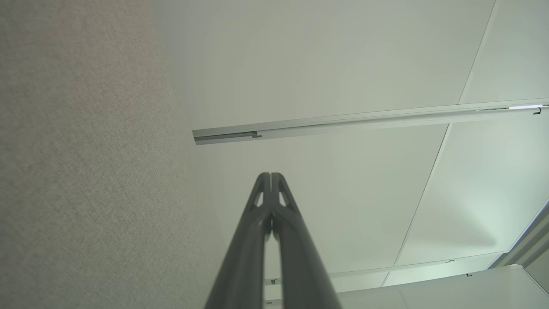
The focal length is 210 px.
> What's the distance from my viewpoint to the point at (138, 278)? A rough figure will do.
21 centimetres
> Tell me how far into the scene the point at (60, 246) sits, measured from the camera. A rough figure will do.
13 centimetres
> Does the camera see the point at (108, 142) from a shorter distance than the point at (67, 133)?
No
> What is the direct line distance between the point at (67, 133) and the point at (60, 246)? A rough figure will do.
8 centimetres
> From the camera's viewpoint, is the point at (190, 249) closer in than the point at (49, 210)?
No
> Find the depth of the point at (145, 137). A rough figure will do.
24 centimetres
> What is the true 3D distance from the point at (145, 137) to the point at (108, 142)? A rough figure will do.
6 centimetres
